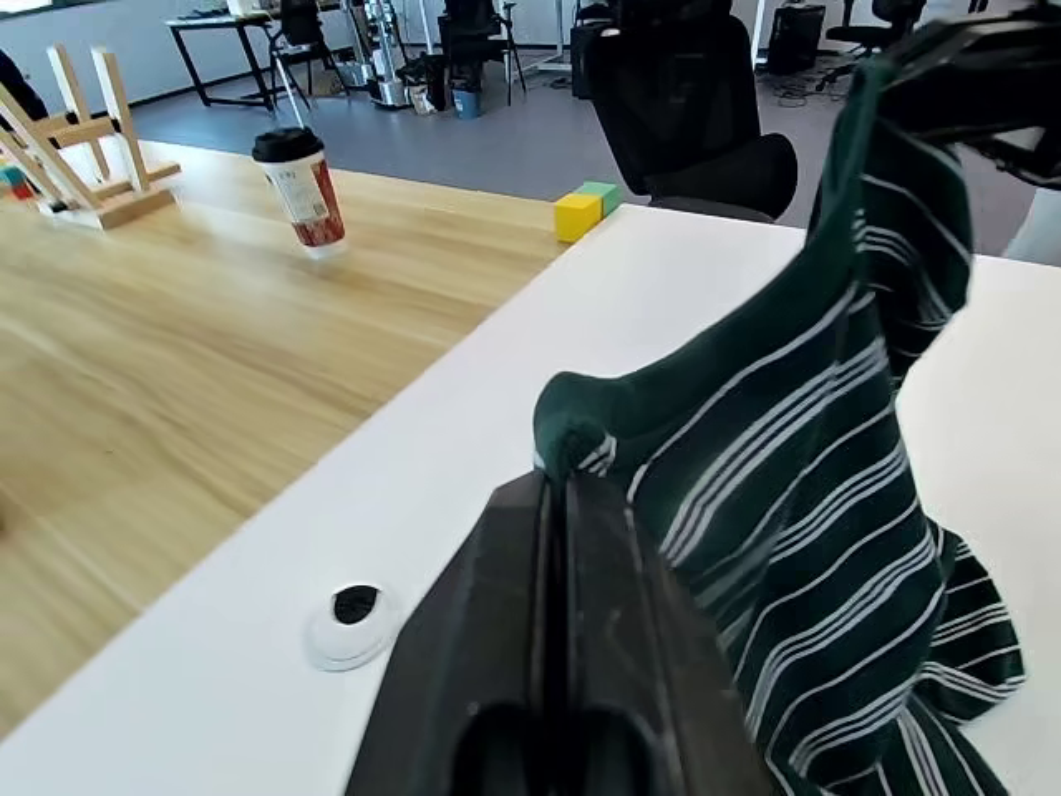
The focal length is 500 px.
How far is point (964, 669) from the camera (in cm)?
25.0
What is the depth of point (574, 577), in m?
0.065
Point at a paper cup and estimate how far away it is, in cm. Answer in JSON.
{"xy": [300, 186], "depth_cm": 59.6}
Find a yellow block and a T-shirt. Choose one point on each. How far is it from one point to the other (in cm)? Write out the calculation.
Yellow block: pixel (581, 214), depth ≈ 64.0 cm
T-shirt: pixel (796, 498), depth ≈ 13.5 cm
Offset across the image ≈ 29.6 cm
Depth offset = 64.0 - 13.5 = 50.5 cm
Distance = √(offset across the image² + depth offset²) = √(29.6² + 50.5²) = 58.5 cm
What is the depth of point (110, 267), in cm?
65.9
